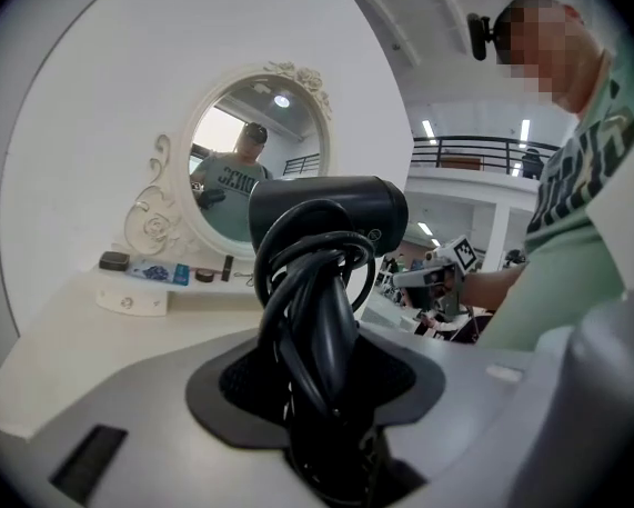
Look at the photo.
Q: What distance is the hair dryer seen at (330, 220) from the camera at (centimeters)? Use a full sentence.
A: Relative to the camera, the hair dryer seen at (330, 220) sits at a depth of 11 cm.
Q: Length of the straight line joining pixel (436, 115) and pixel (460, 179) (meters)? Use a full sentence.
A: Taking depth into account, pixel (436, 115) and pixel (460, 179) are 2.99 m apart.
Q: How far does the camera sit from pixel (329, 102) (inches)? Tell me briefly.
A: Along the camera's viewing axis, pixel (329, 102) is 20 in out.
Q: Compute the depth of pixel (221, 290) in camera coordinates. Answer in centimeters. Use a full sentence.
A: From where the picture was taken, pixel (221, 290) is about 39 cm away.
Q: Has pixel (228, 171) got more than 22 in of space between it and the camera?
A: no
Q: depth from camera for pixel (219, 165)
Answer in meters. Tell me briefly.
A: Pixel (219, 165) lies at roughly 0.40 m from the camera.
